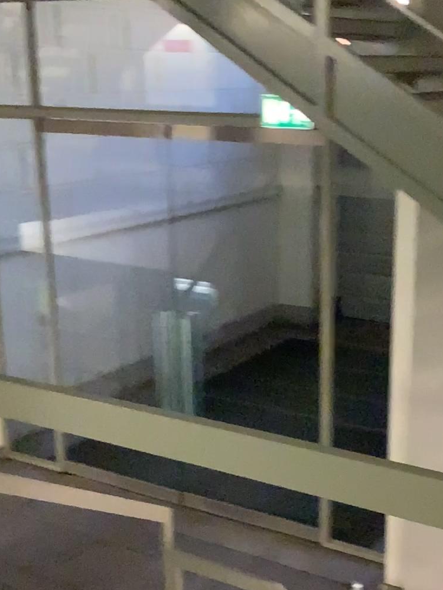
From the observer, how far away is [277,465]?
1.55 metres

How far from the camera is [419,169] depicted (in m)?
3.54

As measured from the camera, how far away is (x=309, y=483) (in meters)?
1.51

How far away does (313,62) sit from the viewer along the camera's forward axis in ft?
12.1

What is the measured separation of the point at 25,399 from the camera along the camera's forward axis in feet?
6.27

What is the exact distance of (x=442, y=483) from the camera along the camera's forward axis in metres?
1.39

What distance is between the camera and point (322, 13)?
11.9 ft

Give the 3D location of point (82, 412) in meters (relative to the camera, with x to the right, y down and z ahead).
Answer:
(-0.27, 0.23, 1.85)

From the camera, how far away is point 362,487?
145 centimetres

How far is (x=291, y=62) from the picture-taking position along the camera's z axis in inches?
148
